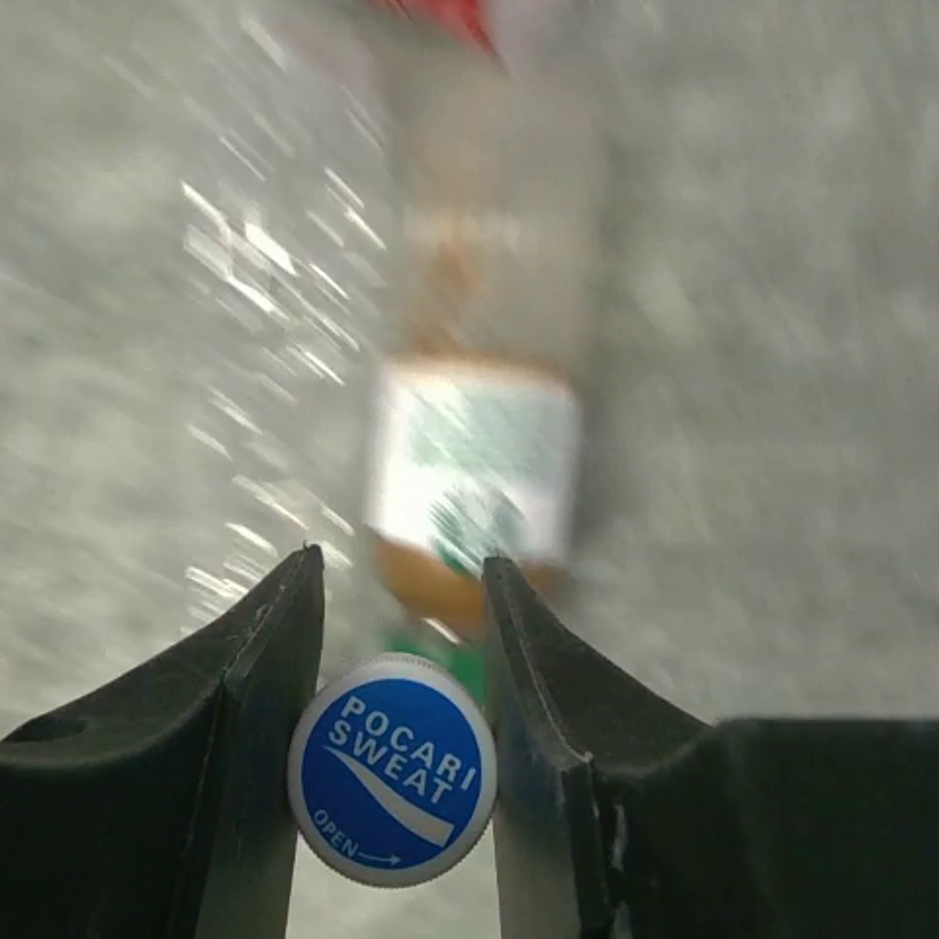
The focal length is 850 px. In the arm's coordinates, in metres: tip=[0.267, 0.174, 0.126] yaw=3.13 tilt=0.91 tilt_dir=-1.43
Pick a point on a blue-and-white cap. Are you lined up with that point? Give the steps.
Blue-and-white cap: at (392, 744)
Where the gripper would land, going straight down: (467, 545)
Gap right in the picture ~ 0.009 m (as if seen from straight overhead; perspective puts the point's pixel left of the landing spot)
Gap up in the picture ~ -0.018 m
Picture right, in the arm's axes = (cos(yaw), sin(yaw)) = (cos(3.13), sin(3.13)) = (-1.000, 0.012)
Picture up, in the arm's axes = (-sin(yaw), cos(yaw)) = (-0.012, -1.000)
Move = gap right * picture right + gap up * picture up = 0.009 * (-1.000, 0.012) + (-0.018) * (-0.012, -1.000) = (-0.009, 0.018) m
Goal = tip + move = (0.267, 0.174) + (-0.009, 0.018) = (0.258, 0.192) m
Length of the move = sqrt((-0.009)**2 + 0.018**2) = 0.02012 m
Lined up (within 0.02 m)? 0.02012 >= 0.02, so no
